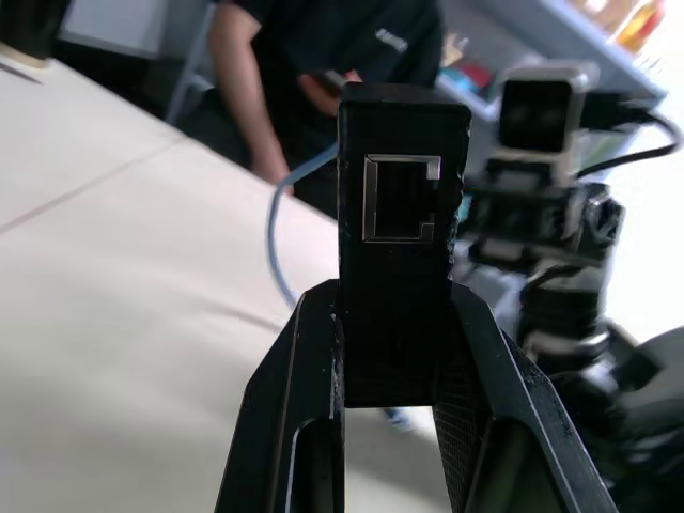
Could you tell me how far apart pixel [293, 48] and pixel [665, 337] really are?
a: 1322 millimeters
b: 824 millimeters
b
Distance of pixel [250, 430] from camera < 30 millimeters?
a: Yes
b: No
b
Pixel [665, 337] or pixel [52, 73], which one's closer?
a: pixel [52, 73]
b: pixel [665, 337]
b
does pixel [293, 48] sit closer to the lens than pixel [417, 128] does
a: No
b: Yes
a
